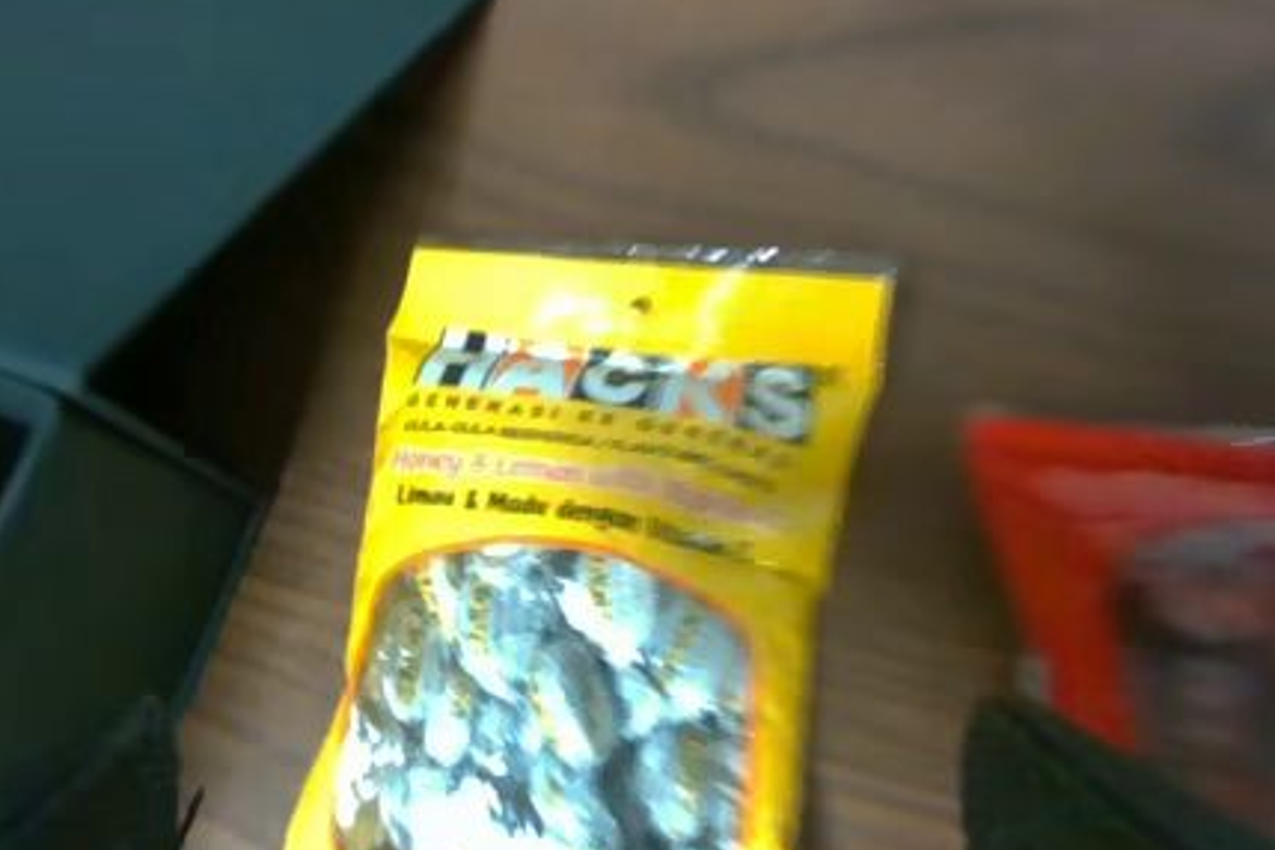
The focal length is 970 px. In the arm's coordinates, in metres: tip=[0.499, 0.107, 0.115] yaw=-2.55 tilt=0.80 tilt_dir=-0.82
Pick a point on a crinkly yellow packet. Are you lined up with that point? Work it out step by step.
Crinkly yellow packet: pixel (554, 792)
Spot straight below the gripper: (636, 777)
Error right in the image ≈ -0.016 m
Error up in the image ≈ -0.002 m
Image right, in the arm's axes = (cos(yaw), sin(yaw)) = (cos(-2.55), sin(-2.55)) = (-0.830, -0.558)
Image up, in the arm's axes = (-sin(yaw), cos(yaw)) = (0.558, -0.830)
Move = error right * image right + error up * image up = -0.016 * (-0.830, -0.558) + (-0.002) * (0.558, -0.830) = (0.012, 0.011) m
New position = tip + move = (0.499, 0.107) + (0.012, 0.011) = (0.511, 0.118) m
Length of the move = sqrt(0.012^2 + 0.011^2) = 0.016 m
Lined up (within 0.02 m)? 0.016 < 0.02, so yes
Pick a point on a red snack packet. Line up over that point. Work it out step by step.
Red snack packet: pixel (1261, 575)
Spot straight below the gripper: (636, 777)
Error right in the image ≈ 0.114 m
Error up in the image ≈ 0.035 m
Image right, in the arm's axes = (cos(yaw), sin(yaw)) = (cos(-2.55), sin(-2.55)) = (-0.830, -0.558)
Image up, in the arm's axes = (-sin(yaw), cos(yaw)) = (0.558, -0.830)
Move = error right * image right + error up * image up = 0.114 * (-0.830, -0.558) + 0.035 * (0.558, -0.830) = (-0.075, -0.093) m
New position = tip + move = (0.499, 0.107) + (-0.075, -0.093) = (0.424, 0.014) m
Length of the move = sqrt((-0.075)^2 + (-0.093)^2) = 0.119 m
Lined up before the move (within 0.02 m)? 0.119 >= 0.02, so no
